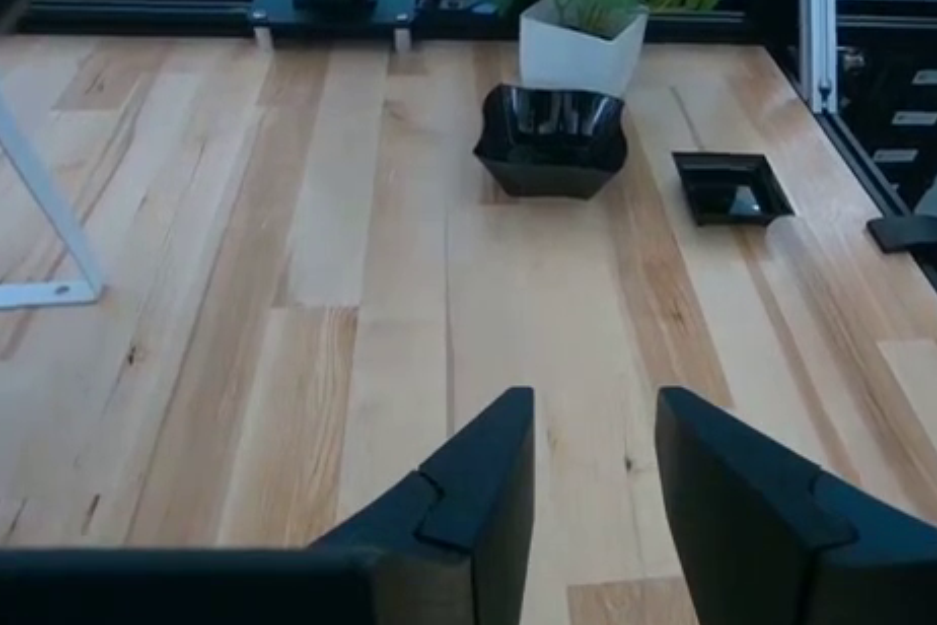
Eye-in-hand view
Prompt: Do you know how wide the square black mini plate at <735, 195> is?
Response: Around 0.059 metres

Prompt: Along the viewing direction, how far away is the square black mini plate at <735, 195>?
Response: Around 0.410 metres

